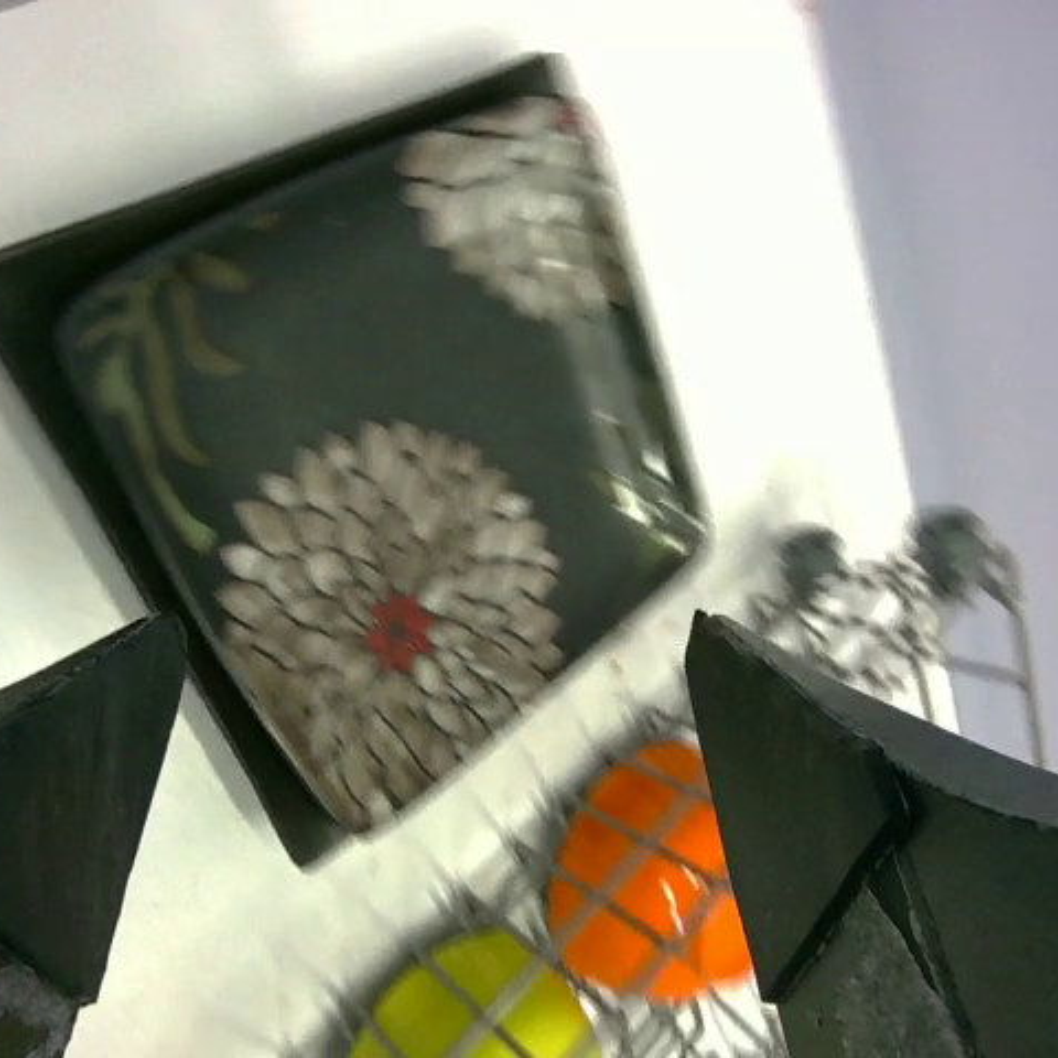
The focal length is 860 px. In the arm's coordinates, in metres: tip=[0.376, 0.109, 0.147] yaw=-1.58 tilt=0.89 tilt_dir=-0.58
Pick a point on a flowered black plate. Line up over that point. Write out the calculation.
Flowered black plate: pixel (369, 402)
Spot straight below the gripper: (205, 576)
Gap right in the image ≈ 0.056 m
Gap up in the image ≈ 0.051 m
Image right, in the arm's axes = (cos(yaw), sin(yaw)) = (cos(-1.58), sin(-1.58)) = (-0.009, -1.000)
Image up, in the arm's axes = (-sin(yaw), cos(yaw)) = (1.000, -0.009)
Move = gap right × image right + gap up × image up = 0.056 × (-0.009, -1.000) + 0.051 × (1.000, -0.009) = (0.050, -0.056) m
Target = tip + move = (0.376, 0.109) + (0.050, -0.056) = (0.426, 0.053) m
Length of the move = √(0.050² + (-0.056)²) = 0.075 m
Lined up before the move (within 0.02 m)? 0.075 ≥ 0.02, so no
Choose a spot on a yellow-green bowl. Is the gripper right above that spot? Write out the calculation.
Yellow-green bowl: pixel (424, 1015)
Spot straight below the gripper: (205, 576)
Gap right in the image ≈ 0.076 m
Gap up in the image ≈ -0.170 m
Image right, in the arm's axes = (cos(yaw), sin(yaw)) = (cos(-1.58), sin(-1.58)) = (-0.009, -1.000)
Image up, in the arm's axes = (-sin(yaw), cos(yaw)) = (1.000, -0.009)
Move = gap right × image right + gap up × image up = 0.076 × (-0.009, -1.000) + (-0.170) × (1.000, -0.009) = (-0.171, -0.074) m
Target = tip + move = (0.376, 0.109) + (-0.171, -0.074) = (0.205, 0.035) m
Length of the move = √((-0.171)² + (-0.074)²) = 0.186 m
Lined up (within 0.02 m)? 0.186 ≥ 0.02, so no
